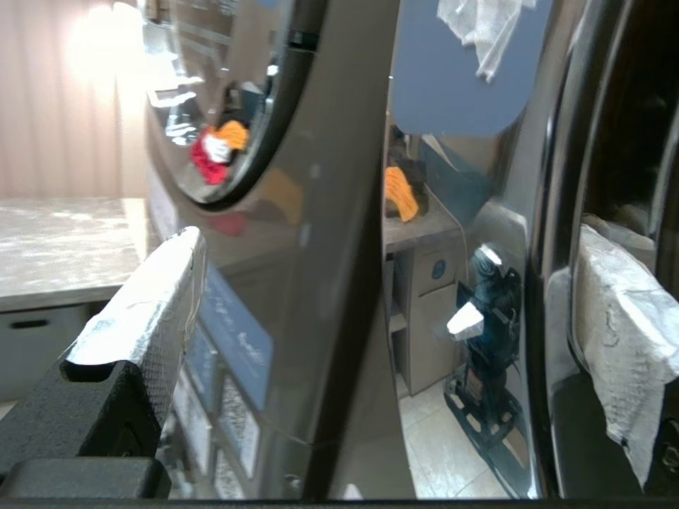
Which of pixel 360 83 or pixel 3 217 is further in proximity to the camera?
pixel 3 217

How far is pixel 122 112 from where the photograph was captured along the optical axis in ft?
3.965

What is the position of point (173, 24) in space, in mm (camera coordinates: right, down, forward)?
(-203, -281, 562)

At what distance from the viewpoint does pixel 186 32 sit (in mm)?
521

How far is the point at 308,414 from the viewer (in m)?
0.431

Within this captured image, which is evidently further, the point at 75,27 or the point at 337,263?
the point at 75,27

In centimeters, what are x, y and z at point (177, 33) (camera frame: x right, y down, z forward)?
(-19.2, -26.3, 54.7)

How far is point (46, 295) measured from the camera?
94.1 cm

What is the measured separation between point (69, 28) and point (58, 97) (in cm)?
16.7

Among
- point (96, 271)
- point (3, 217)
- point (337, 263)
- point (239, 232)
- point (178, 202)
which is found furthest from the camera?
point (3, 217)

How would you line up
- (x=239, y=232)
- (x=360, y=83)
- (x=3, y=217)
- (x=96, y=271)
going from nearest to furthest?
(x=360, y=83) → (x=239, y=232) → (x=96, y=271) → (x=3, y=217)

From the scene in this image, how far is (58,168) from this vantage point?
121.5 cm

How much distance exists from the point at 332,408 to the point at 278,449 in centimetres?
10.9

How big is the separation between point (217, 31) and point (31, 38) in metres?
0.905

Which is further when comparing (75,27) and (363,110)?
(75,27)

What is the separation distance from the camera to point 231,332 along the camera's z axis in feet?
1.609

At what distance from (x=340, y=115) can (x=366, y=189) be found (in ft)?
0.181

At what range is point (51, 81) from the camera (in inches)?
44.02

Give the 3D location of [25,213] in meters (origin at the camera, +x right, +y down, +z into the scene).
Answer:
(-0.792, -0.103, 1.156)

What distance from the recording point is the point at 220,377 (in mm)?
541

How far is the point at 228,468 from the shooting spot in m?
0.572

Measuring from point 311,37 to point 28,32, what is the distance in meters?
1.057

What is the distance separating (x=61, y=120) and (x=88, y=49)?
0.192 metres
